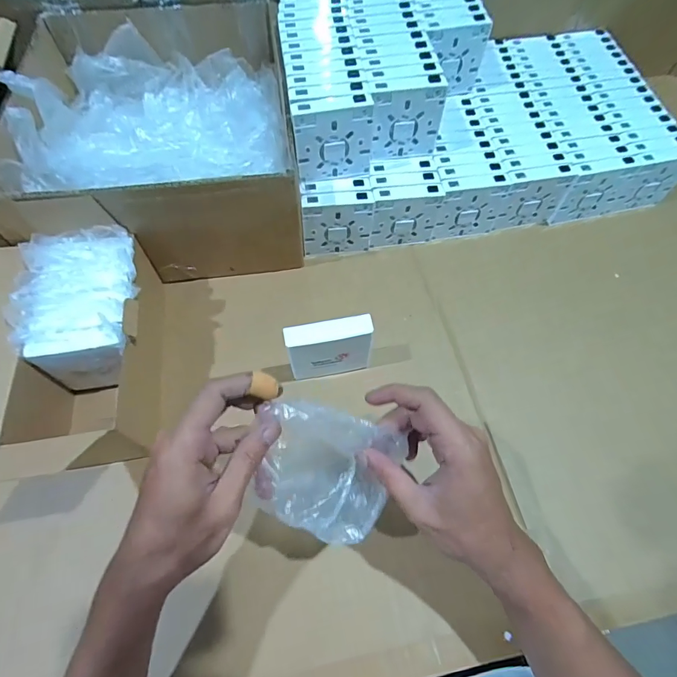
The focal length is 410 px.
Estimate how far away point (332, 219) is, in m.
0.50
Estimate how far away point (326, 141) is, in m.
0.44
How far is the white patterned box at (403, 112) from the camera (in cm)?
47.5
